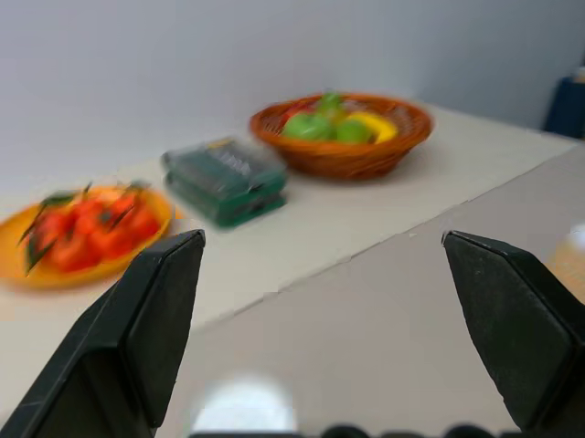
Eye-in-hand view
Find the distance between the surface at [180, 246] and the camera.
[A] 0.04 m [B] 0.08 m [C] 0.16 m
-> B
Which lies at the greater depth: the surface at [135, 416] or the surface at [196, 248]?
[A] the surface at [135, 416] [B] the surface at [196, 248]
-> B
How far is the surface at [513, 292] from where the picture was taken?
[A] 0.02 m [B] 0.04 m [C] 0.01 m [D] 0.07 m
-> D
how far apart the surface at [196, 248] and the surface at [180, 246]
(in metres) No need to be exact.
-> 0.01 m.
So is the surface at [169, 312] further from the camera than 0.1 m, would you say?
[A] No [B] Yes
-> A
